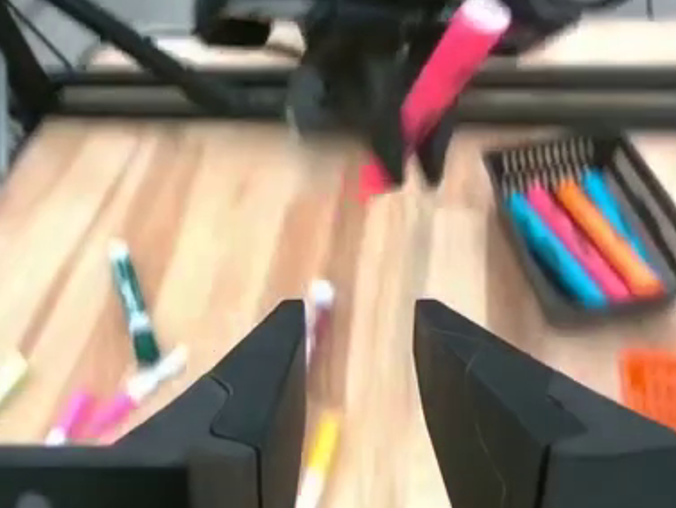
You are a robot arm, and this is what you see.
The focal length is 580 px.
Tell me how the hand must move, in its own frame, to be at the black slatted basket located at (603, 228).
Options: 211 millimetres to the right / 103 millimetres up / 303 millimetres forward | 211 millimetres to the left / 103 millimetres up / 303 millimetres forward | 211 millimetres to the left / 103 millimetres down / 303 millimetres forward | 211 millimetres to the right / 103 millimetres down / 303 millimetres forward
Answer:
211 millimetres to the right / 103 millimetres down / 303 millimetres forward
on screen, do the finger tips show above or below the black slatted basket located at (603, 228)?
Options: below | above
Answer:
below
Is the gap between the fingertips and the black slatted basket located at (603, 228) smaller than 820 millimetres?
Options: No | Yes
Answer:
Yes
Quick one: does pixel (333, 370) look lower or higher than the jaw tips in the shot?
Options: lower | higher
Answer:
lower
